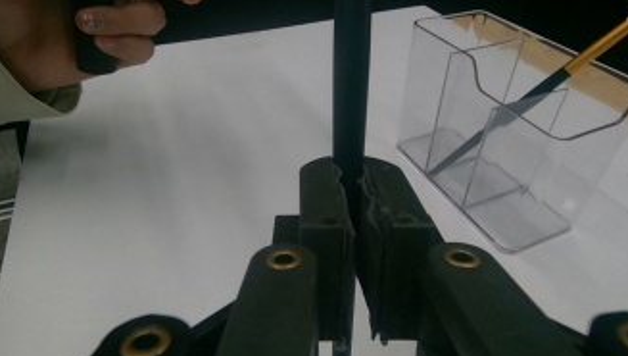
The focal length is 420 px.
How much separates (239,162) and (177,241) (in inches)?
3.33

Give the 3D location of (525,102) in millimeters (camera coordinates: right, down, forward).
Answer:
(123, -44, 241)

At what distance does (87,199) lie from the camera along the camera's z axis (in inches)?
11.46

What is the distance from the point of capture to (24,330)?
8.54 inches

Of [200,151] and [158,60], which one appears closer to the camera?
[200,151]

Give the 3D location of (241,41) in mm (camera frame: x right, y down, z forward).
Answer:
(-88, -165, 499)

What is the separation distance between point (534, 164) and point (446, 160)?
2.83 inches

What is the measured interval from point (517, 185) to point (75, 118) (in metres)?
0.358

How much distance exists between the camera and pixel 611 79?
8.69 inches

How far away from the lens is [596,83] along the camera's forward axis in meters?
0.228

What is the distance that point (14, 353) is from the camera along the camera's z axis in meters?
0.207

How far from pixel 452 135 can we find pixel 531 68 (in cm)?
6.6

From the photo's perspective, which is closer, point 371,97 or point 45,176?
point 45,176

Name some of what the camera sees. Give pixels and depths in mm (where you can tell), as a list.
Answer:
- holder [531, 193]: 228 mm
- handle [350, 62]

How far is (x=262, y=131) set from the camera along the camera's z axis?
0.356m

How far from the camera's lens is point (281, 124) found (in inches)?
14.34

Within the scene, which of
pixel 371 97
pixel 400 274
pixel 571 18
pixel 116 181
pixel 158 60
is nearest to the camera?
pixel 400 274

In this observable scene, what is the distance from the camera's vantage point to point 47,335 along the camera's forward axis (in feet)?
0.704
